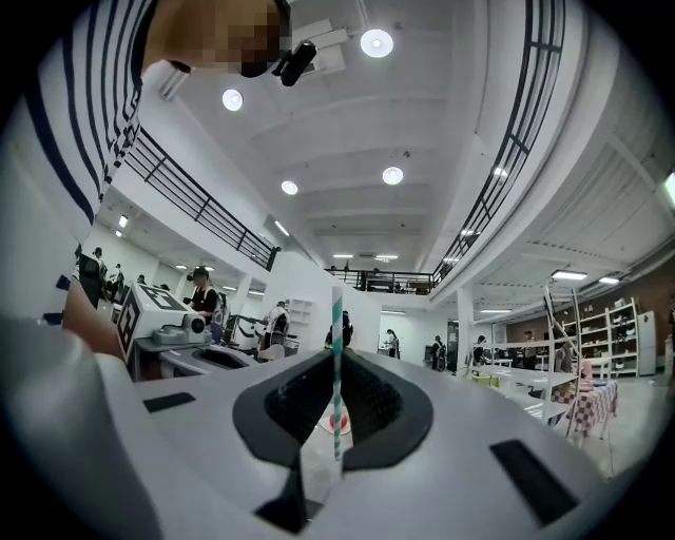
<question>Does the point at x=362, y=226 appear closer to the camera than the point at x=311, y=149 in this picture?</question>
<answer>no</answer>
<question>Depth to the point at x=212, y=203, please. No need to be exact.</question>
<answer>roughly 11 feet</answer>
<question>Which one is farther, camera-wise: the point at x=348, y=156 or the point at x=319, y=197?</question>
<answer>the point at x=319, y=197</answer>
<question>By what amount is the point at x=410, y=242 deeper than the point at x=323, y=169? No need to be exact.</question>
<answer>roughly 9 feet</answer>
<question>How far from the point at x=410, y=242 is the point at x=362, y=226? No need to be exact.</question>
<answer>roughly 9 feet</answer>
<question>The point at x=348, y=156 is how far from the point at x=212, y=203? No need to be exact.</question>
<answer>roughly 13 feet</answer>
